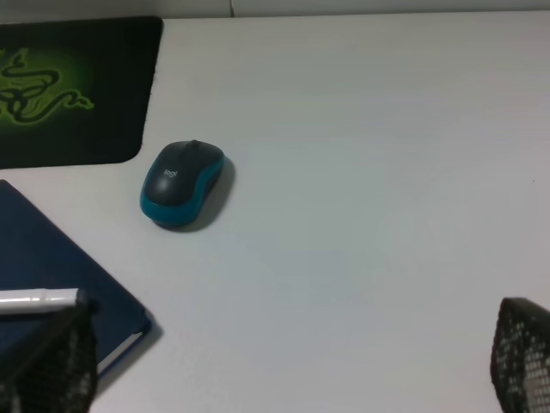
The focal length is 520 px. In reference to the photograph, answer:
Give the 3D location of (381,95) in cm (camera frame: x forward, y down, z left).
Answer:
(52.4, -11.6, -11.0)

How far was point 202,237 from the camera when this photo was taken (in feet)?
1.441

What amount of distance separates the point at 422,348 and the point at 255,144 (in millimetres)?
238

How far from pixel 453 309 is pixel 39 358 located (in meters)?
0.343

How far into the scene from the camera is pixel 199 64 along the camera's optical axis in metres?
0.568

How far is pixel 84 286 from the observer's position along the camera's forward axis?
407 millimetres

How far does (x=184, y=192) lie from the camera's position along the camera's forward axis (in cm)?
43.0

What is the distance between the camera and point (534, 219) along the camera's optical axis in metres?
0.426

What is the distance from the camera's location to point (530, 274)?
39.8 cm

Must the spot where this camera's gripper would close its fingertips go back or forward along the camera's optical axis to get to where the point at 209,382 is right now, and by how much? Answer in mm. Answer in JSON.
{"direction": "forward", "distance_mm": 246}

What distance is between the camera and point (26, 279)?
0.413 meters

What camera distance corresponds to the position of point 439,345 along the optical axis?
1.214 ft

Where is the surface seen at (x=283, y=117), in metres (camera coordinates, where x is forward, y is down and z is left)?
(0.515, -0.092, -0.010)

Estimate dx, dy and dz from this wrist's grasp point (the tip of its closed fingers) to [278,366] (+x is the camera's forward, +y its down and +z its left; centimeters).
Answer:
(24.9, 8.0, 0.1)

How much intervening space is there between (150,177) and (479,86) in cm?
33.5

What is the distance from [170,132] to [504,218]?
1.030 ft

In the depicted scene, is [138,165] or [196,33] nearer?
[138,165]

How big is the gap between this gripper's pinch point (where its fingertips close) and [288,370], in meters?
0.261

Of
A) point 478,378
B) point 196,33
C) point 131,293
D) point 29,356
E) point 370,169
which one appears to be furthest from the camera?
point 196,33

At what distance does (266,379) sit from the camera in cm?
36.4

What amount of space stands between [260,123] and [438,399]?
29.4cm

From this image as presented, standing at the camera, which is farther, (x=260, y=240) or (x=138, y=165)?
(x=138, y=165)

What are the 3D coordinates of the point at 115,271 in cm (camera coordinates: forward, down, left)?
(42.6, 5.0, 12.9)

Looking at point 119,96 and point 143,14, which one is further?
point 143,14

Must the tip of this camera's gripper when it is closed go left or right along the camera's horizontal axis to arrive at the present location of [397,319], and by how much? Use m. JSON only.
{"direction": "right", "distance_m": 0.087}

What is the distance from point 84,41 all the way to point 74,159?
0.564 feet

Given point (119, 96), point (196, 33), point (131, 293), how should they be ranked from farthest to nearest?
point (196, 33) → point (119, 96) → point (131, 293)
